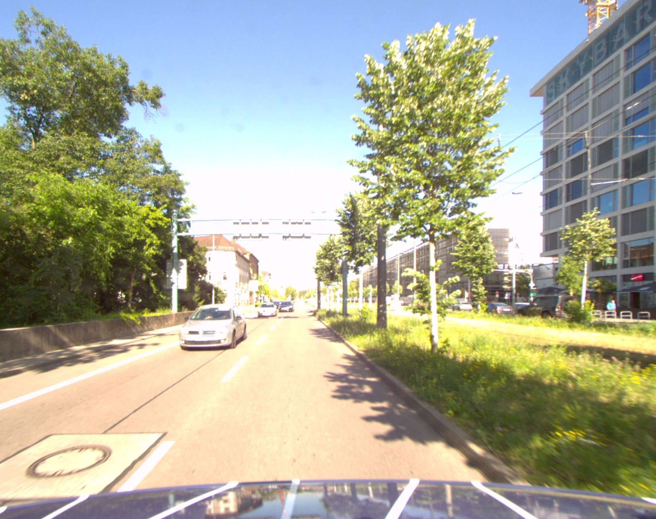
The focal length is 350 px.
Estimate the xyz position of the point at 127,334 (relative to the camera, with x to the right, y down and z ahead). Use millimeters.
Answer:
(-8762, 3214, 14204)

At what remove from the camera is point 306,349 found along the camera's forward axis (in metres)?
11.6

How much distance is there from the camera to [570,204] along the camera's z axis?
52600mm

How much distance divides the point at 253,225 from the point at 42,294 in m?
12.7

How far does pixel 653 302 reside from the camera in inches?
1579

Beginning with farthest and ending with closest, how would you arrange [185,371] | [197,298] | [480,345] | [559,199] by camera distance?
[559,199] > [197,298] > [480,345] > [185,371]

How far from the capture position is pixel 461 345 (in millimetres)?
9456

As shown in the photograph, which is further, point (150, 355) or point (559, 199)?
point (559, 199)

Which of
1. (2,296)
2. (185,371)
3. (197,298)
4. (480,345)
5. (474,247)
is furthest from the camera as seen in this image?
(474,247)

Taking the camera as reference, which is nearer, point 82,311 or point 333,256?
point 82,311

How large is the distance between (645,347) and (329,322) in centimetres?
1373

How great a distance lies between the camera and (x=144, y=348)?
39.4 ft

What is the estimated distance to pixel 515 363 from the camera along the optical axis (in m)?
8.23

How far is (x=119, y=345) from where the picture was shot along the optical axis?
39.3ft

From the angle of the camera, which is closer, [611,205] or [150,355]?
[150,355]

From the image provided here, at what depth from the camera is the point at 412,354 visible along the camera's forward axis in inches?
354

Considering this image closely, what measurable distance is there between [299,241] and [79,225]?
12.5 metres

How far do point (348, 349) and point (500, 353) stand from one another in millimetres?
4081

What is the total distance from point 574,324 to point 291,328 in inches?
572

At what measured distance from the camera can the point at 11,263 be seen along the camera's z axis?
12869 millimetres

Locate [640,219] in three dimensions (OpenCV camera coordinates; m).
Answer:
(33.42, -3.91, 42.50)

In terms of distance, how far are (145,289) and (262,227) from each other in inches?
349

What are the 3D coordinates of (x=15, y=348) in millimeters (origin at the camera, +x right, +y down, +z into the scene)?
(-8239, 2293, 8254)
